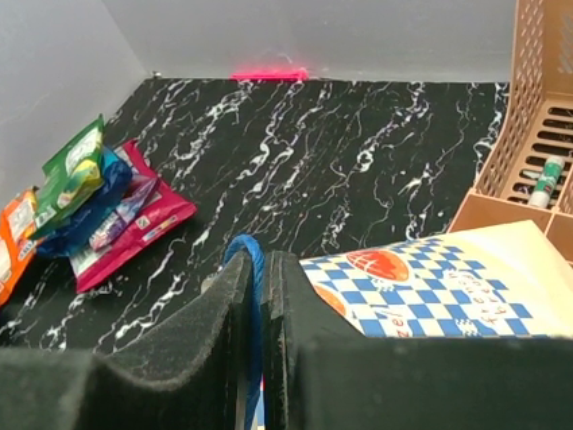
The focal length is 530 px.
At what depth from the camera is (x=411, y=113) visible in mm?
771

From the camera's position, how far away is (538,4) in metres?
0.57

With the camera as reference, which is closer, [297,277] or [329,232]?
[297,277]

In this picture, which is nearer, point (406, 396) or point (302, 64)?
point (406, 396)

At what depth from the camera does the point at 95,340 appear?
0.68 meters

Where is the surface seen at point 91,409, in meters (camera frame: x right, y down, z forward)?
(-0.014, 0.014, 0.038)

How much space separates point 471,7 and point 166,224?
51.7 centimetres

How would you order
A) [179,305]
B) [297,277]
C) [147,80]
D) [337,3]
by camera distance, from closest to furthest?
1. [297,277]
2. [179,305]
3. [337,3]
4. [147,80]

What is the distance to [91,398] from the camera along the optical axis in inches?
1.49

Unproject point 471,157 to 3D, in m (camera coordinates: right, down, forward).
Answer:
(0.239, -0.075, 0.680)

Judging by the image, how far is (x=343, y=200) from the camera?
2.305 ft

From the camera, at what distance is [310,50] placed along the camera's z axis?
895 mm

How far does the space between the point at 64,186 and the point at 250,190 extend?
9.94 inches

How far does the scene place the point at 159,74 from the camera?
110.3cm

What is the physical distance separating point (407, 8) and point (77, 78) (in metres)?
0.62

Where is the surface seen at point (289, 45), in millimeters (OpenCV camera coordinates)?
(5, -293, 909)

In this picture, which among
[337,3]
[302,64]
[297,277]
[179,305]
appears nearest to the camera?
[297,277]

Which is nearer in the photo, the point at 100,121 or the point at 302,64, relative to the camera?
the point at 100,121

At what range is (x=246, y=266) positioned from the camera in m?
0.14

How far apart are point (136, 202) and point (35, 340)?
226mm

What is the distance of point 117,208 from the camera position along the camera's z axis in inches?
28.89

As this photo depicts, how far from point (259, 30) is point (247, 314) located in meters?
0.86

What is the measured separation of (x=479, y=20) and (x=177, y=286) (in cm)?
54.9
